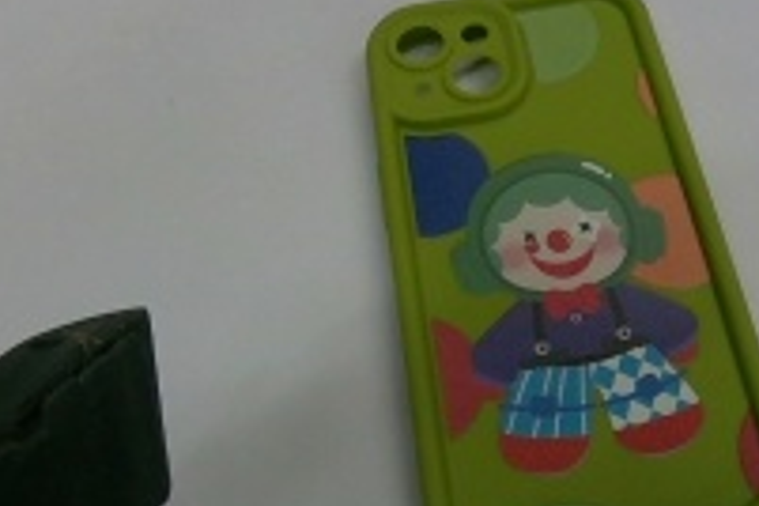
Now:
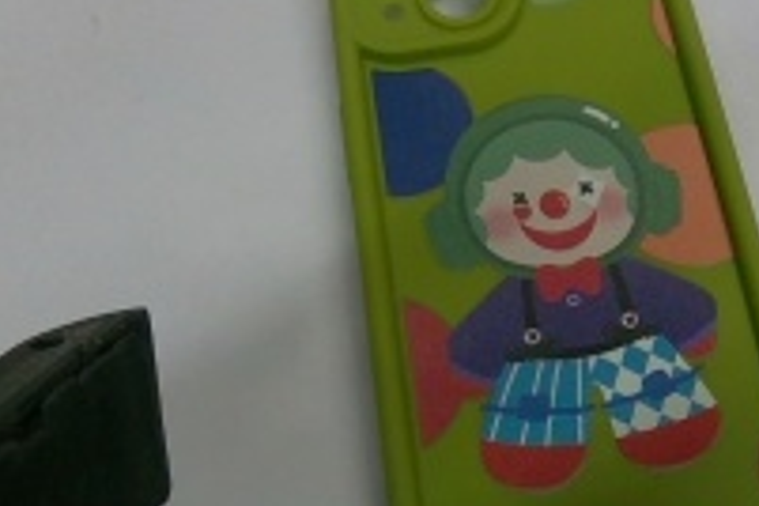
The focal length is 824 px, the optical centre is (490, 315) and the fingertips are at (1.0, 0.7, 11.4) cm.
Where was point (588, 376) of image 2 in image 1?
[589, 380]
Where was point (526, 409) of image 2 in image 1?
[537, 408]
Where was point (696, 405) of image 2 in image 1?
[682, 402]
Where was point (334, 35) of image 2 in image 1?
[372, 109]
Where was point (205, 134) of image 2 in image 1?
[261, 192]
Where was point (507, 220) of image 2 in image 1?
[519, 254]
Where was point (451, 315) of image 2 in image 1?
[472, 331]
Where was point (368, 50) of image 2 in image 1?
[402, 119]
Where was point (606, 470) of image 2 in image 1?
[605, 456]
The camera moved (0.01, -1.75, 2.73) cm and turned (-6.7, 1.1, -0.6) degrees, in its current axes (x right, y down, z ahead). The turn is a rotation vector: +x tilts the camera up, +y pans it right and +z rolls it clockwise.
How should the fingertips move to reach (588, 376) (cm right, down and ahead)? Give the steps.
In image 1: (589, 380)
Lens distortion: small
Corrected for the turn = (589, 380) rotated by (6.7, -1.1, 0.6) degrees = (573, 284)
Parallax in y = 284 − 376 = -92 px
Pixels from centre = 284 − 315 = -31 px
Depth = (focal length × move down − pixels from centre × move ahead) / parallax = (824 × (-1.75) − (-31) × 2.73) / (-92) = (-1442 − (-84.63)) / (-92) = -1357.37 / (-92) = 14.8 cm
Right of the camera = (x − centre x) × depth / focal length = (588 − 490) × 14.8 / 824 = 1.8 cm
Down from the camera = (y − centre y) × depth / focal length = (376 − 315) × 14.8 / 824 = 1.1 cm
Offset = (right, down, depth) − fingertips = (1.8, 1.1, 14.8) − (1.0, 0.7, 11.4) = (0.8, 0.4, 3.4) cm
Between the fingers? no
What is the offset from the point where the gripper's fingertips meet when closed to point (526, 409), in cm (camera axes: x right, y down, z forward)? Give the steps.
In image 1: (537, 408)
Lens distortion: small
Corrected for the turn = (537, 408) rotated by (6.7, -1.1, 0.6) degrees = (520, 312)
Parallax in y = 312 − 409 = -97 px
Pixels from centre = 312 − 315 = -3 px
Depth = (focal length × move down − pixels from centre × move ahead) / parallax = (824 × (-1.75) − (-3) × 2.73) / (-97) = (-1442 − (-8.19)) / (-97) = -1433.81 / (-97) = 14.8 cm
Right of the camera = (x − centre x) × depth / focal length = (526 − 490) × 14.8 / 824 = 0.6 cm
Down from the camera = (y − centre y) × depth / focal length = (409 − 315) × 14.8 / 824 = 1.7 cm
Offset = (right, down, depth) − fingertips = (0.6, 1.7, 14.8) − (1.0, 0.7, 11.4) = (-0.4, 1.0, 3.4) cm
Between the fingers? no
